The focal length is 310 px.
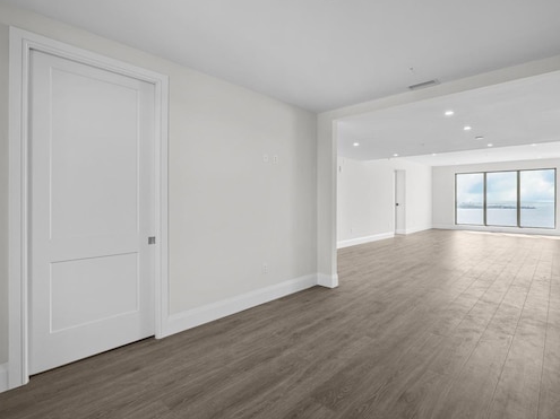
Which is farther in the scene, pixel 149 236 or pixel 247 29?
pixel 149 236

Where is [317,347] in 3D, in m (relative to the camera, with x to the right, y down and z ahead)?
(0.34, 1.22, 2.66)

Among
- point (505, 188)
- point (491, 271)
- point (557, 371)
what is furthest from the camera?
point (505, 188)

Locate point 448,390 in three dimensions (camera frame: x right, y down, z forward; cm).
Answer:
(113, 121, 194)

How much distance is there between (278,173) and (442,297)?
2.72m

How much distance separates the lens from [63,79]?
256 centimetres

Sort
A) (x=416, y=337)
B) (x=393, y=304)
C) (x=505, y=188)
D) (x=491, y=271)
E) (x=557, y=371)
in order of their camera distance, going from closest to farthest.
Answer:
(x=557, y=371)
(x=416, y=337)
(x=393, y=304)
(x=491, y=271)
(x=505, y=188)

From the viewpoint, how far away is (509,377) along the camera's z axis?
2.04 metres

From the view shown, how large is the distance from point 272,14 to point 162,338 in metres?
2.90

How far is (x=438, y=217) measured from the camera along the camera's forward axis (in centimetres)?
1278

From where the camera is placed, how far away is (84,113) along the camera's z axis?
264cm

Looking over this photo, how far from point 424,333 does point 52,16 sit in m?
4.02

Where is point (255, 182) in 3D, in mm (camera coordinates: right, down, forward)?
(-283, -328, 3829)

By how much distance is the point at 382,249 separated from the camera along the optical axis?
7929mm

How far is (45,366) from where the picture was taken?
2457 millimetres

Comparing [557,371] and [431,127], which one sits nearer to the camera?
[557,371]

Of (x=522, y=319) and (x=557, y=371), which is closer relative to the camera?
(x=557, y=371)

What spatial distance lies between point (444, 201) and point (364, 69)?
11.4 m

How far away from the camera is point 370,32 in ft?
7.90

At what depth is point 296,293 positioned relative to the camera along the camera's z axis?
14.1 feet

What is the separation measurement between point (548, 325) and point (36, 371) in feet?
14.9

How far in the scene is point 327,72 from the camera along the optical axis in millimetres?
3204

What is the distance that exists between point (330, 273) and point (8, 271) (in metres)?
3.47
